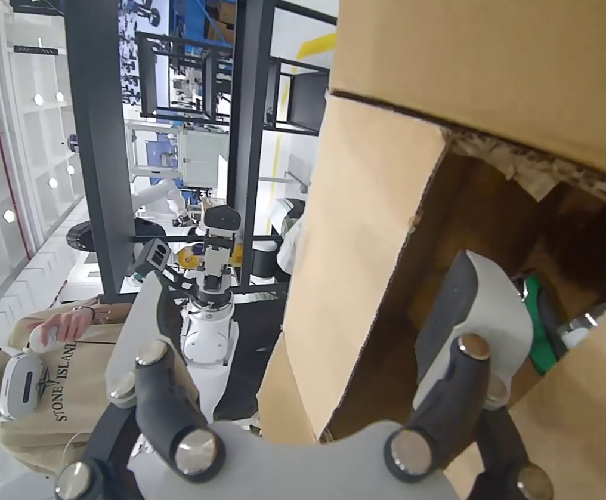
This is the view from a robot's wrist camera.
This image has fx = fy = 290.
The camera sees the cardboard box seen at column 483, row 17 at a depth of 8 cm.
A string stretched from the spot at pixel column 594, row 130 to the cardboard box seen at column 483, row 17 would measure 5 cm.
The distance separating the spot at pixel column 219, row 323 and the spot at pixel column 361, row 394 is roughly 32 cm.
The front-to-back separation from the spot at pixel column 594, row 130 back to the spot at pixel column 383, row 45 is 7 cm.
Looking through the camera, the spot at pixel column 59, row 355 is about 75 cm away.
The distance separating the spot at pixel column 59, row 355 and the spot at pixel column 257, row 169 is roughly 69 cm.
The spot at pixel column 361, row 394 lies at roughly 26 cm from the camera.
